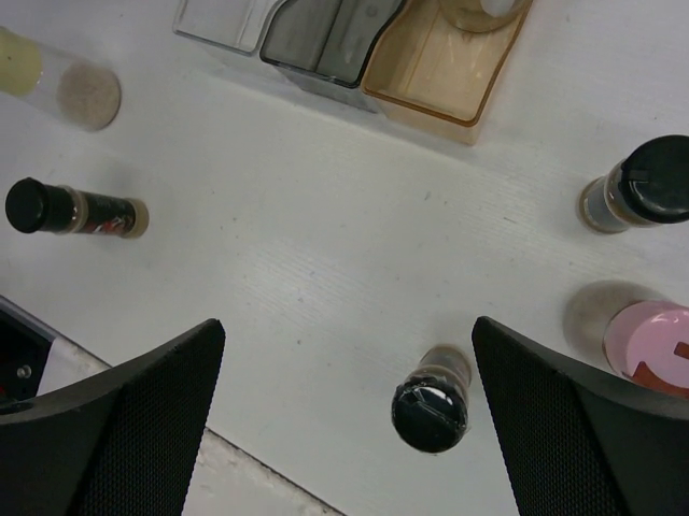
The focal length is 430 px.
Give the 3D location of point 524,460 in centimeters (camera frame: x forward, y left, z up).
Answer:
(10.5, -4.3, -4.9)

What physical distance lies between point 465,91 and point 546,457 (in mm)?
289

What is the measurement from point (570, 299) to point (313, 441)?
23.3cm

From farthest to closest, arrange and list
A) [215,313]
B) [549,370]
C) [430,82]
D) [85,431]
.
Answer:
[215,313]
[430,82]
[549,370]
[85,431]

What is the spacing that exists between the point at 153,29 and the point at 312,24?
17.4cm

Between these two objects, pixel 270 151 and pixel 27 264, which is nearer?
pixel 270 151

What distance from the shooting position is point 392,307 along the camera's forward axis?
1.108 feet

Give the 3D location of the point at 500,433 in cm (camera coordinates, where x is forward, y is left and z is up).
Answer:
(12.3, -4.3, -4.9)

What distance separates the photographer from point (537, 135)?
1.003 feet

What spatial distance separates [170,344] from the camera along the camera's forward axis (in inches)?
4.51

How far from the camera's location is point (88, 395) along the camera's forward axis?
3.13 inches

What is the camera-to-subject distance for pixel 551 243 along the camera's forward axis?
0.997 feet

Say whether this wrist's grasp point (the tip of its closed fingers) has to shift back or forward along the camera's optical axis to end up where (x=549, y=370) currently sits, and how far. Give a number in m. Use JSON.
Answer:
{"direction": "back", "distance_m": 0.057}

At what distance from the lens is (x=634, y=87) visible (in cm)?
28.7

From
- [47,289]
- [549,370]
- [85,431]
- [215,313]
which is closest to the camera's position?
[85,431]

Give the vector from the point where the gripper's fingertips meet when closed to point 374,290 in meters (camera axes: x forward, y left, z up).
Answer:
(0.193, -0.018, -0.003)

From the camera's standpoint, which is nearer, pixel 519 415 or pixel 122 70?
pixel 519 415

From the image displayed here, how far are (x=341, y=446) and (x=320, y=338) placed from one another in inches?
3.61

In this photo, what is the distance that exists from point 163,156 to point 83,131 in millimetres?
104

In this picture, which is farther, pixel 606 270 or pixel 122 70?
pixel 122 70

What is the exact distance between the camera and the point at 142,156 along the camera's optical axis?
40.6 cm

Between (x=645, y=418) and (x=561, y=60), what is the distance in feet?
1.02

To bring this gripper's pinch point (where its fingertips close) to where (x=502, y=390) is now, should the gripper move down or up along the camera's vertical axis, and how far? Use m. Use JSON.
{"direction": "down", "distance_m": 0.018}

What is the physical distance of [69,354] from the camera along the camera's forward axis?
0.43m

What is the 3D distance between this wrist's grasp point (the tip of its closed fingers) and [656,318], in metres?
0.15

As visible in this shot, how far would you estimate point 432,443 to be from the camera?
0.739 feet

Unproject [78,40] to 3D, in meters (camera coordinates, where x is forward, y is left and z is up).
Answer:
(0.427, 0.281, 0.230)
